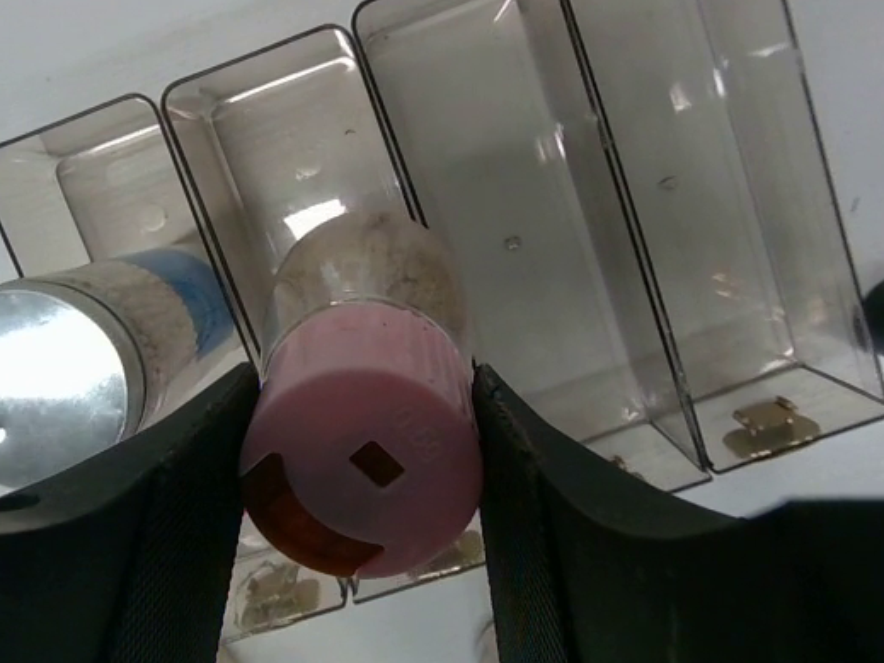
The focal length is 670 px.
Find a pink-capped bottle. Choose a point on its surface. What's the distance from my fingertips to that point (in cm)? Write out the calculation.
Where the fingertips would meet: pixel (362, 372), depth ≈ 14.9 cm
Pink-capped bottle: pixel (361, 454), depth ≈ 12.3 cm
Forward = object depth − fingertip depth = 12.3 − 14.9 = -2.6 cm
Right of the fingertips ≈ 0.1 cm
Down from the fingertips ≈ 1.2 cm
Distance = √(forward² + right² + down²) = √((-2.6)² + 0.1² + 1.2²) = 2.9 cm
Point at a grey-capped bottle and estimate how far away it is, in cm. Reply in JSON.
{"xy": [28, 380], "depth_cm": 17.8}
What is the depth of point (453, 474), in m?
0.124
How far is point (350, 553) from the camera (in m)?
0.130
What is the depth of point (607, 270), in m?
0.325
